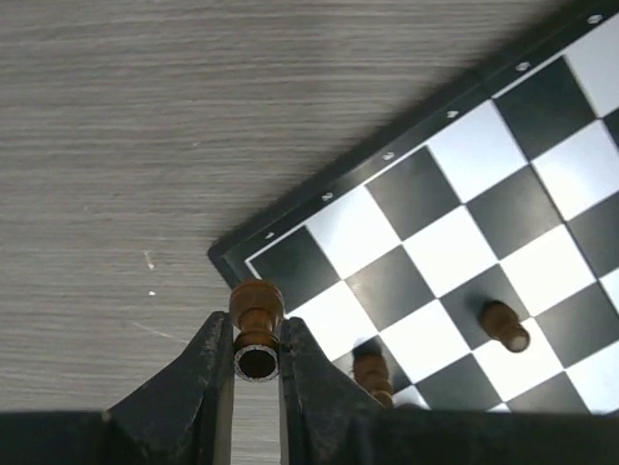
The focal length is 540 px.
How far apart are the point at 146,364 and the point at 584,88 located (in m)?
0.242

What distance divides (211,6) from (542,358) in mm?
221

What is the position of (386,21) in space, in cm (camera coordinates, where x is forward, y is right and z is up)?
(24.5, 3.3, 9.2)

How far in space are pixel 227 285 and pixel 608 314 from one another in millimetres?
178

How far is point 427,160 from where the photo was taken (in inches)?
9.50

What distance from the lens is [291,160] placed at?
0.843 feet

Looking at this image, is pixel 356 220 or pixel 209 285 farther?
pixel 209 285

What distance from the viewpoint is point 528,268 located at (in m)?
0.251

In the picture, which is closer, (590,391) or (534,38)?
(534,38)

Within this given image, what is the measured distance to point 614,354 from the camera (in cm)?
25.9

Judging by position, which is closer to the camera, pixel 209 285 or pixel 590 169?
pixel 590 169

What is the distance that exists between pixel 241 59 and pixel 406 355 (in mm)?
157

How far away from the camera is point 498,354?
0.259 meters

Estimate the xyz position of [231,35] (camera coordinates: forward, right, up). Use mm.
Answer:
(245, -36, 88)

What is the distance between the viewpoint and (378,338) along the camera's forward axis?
0.843 feet

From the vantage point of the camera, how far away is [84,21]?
243 millimetres

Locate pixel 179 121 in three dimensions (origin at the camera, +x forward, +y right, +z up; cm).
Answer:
(25.3, -6.2, 5.2)

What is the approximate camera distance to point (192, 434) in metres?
0.067

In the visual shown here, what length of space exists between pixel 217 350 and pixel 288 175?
157 mm

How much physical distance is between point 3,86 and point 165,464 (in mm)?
260

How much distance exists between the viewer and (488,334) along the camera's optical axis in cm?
25.0
